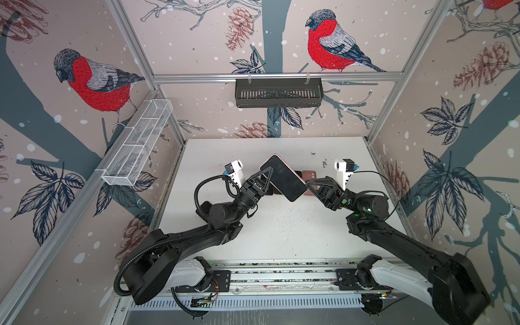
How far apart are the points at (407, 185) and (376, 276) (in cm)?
52.5
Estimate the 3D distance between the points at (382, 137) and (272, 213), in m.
0.82
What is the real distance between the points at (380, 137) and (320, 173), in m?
0.46
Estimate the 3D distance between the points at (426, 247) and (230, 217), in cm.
49.8
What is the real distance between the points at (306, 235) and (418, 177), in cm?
55.9
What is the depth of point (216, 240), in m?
0.57
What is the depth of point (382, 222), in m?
0.58
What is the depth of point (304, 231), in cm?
87.4
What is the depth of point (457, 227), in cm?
69.0
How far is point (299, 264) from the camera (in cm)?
80.5
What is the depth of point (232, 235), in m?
0.61
